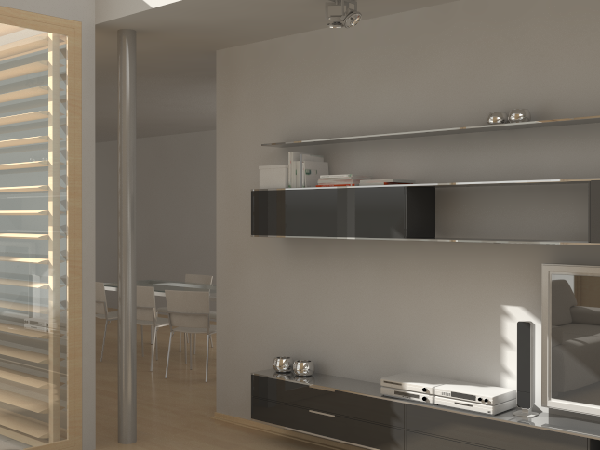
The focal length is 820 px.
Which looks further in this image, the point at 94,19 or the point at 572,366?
the point at 94,19

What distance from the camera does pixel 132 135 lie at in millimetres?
5311

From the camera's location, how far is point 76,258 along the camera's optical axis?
5.07 metres

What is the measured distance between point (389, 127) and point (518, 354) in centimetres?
155

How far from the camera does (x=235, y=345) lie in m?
5.90

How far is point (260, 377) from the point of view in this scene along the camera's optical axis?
5.33m

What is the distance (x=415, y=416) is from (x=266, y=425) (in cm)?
147

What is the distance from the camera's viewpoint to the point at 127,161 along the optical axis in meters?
5.29

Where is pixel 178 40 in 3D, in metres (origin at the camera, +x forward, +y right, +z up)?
(5.66, -0.84, 1.28)

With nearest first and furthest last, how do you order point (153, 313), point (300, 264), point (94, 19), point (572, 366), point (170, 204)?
point (572, 366) → point (94, 19) → point (300, 264) → point (153, 313) → point (170, 204)

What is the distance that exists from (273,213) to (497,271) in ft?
4.75

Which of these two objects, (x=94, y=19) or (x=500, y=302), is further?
(x=94, y=19)

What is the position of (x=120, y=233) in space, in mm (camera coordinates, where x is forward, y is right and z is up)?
(5307, -1168, -58)

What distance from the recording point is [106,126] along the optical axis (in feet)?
36.3

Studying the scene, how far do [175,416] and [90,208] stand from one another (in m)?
1.82

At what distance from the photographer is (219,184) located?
6.01 metres

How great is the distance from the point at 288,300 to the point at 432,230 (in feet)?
4.05

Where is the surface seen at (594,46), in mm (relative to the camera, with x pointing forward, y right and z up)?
(4212, 1466, 888)

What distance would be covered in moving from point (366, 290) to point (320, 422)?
0.85 m

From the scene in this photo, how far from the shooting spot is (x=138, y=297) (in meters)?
7.92

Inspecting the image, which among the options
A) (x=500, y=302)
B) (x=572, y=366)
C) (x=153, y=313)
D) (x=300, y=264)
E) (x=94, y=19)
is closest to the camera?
(x=572, y=366)

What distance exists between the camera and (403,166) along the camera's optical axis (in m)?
4.96

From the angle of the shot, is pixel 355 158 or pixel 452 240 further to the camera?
pixel 355 158
